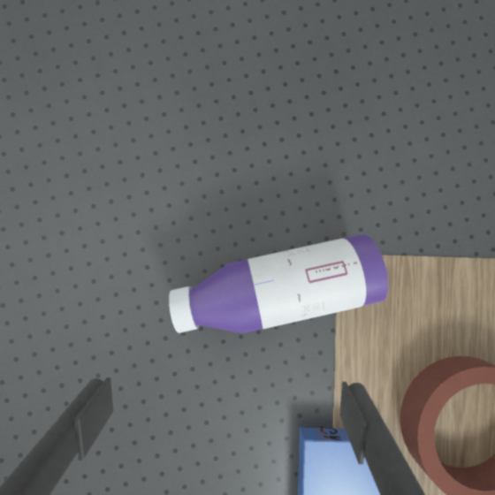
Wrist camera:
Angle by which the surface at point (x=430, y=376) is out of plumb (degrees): 0
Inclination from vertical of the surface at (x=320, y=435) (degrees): 0
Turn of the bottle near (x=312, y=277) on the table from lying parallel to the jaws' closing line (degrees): 13
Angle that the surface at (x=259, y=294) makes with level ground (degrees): 4
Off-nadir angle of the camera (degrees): 2
